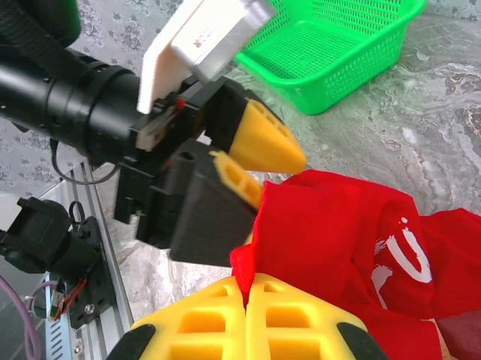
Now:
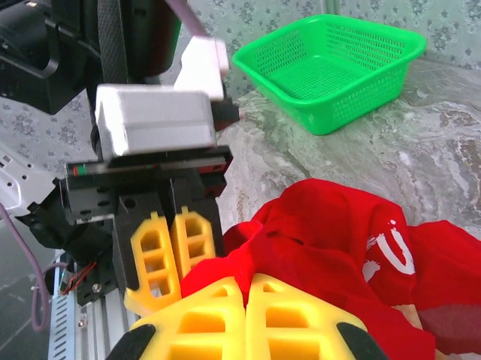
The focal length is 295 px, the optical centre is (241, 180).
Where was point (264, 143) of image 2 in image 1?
hidden
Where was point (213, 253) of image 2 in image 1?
hidden
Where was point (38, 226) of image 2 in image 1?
[13, 255]
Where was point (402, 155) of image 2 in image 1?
[406, 132]
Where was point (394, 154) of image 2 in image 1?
[397, 130]
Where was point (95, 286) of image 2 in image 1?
[88, 307]
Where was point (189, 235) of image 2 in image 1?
hidden
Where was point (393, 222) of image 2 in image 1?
[404, 220]
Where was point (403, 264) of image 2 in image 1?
[418, 271]
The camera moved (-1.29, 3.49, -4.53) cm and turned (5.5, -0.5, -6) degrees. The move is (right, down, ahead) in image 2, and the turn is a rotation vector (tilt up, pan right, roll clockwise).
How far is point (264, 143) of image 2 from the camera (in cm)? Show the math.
Match in image 1: hidden, so can't triangulate
Depth by eye ≈ 58.6 cm
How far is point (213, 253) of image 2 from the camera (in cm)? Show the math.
Match in image 1: hidden, so can't triangulate
Depth by eye ≈ 16.3 cm
